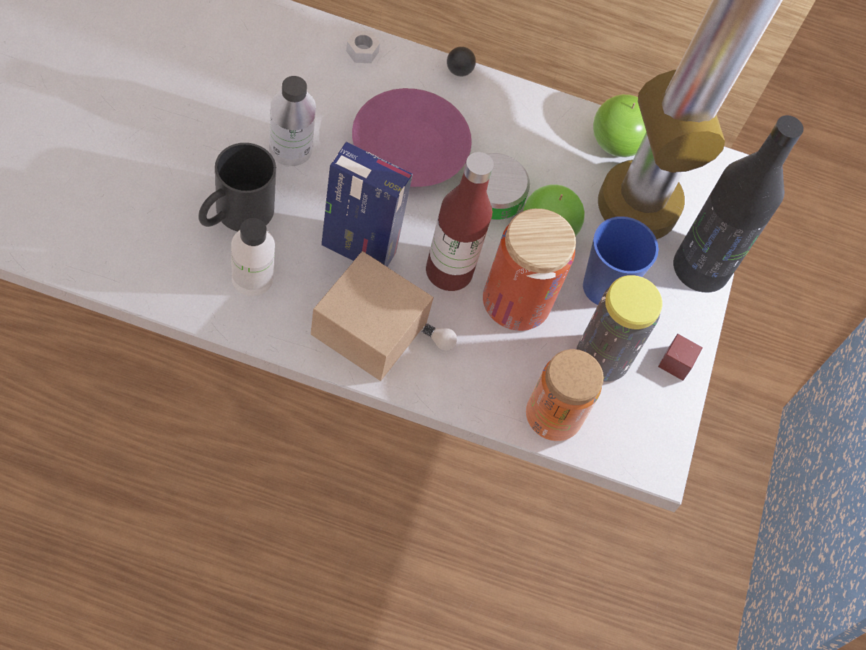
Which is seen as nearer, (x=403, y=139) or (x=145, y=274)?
(x=145, y=274)

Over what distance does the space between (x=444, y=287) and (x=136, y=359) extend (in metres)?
0.799

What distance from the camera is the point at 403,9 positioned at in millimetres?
2062

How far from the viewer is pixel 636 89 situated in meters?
2.055

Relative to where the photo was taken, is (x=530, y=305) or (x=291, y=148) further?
(x=291, y=148)

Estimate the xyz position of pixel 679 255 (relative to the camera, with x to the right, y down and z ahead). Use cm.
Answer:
(31.2, -8.8, 161.5)

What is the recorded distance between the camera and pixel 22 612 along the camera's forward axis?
1.946 m

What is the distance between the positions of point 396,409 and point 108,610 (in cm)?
73.3

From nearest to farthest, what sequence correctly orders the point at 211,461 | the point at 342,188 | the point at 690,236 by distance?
the point at 342,188 → the point at 690,236 → the point at 211,461

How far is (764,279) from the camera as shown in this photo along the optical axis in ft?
7.926

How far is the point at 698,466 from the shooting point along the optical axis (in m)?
2.214

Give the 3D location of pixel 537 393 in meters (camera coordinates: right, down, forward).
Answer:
(0.118, 0.078, 1.448)

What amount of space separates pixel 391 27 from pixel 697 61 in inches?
32.64

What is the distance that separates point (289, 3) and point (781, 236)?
3.808ft

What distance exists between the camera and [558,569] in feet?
6.866

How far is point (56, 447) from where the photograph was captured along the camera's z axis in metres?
2.076

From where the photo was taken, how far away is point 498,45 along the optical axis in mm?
2067

